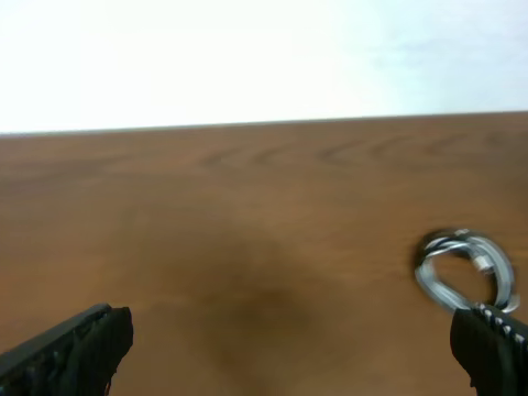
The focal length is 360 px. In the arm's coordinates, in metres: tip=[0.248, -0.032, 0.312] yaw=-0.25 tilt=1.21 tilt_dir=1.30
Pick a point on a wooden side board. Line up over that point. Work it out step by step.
Wooden side board: at (241, 229)
Going straight down, the gripper lands: below the image
Error right in the image ≈ -0.056 m
Error up in the image ≈ 0.275 m
Image right, in the arm's axes = (cos(yaw), sin(yaw)) = (cos(-0.25), sin(-0.25)) = (0.969, -0.247)
Image up, in the arm's axes = (-sin(yaw), cos(yaw)) = (0.247, 0.969)
Move = error right × image right + error up × image up = -0.056 × (0.969, -0.247) + 0.275 × (0.247, 0.969) = (0.014, 0.280) m
Target = tip + move = (0.248, -0.032) + (0.014, 0.280) = (0.262, 0.248) m
Length of the move = √(0.014² + 0.280²) = 0.280 m
Lined up before the move (within 0.02 m)? 0.280 ≥ 0.02, so no
